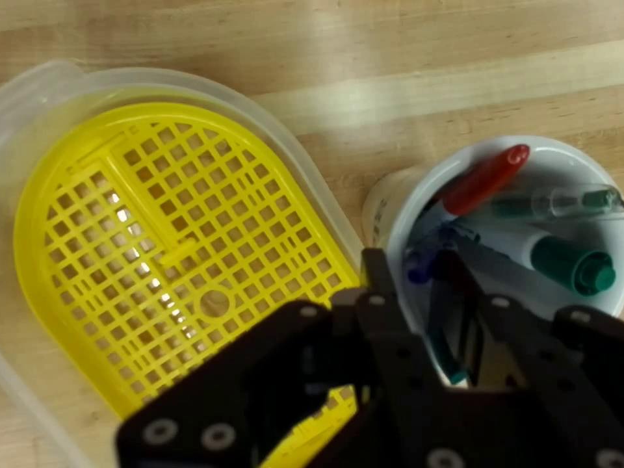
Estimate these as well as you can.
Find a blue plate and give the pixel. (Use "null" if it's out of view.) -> null
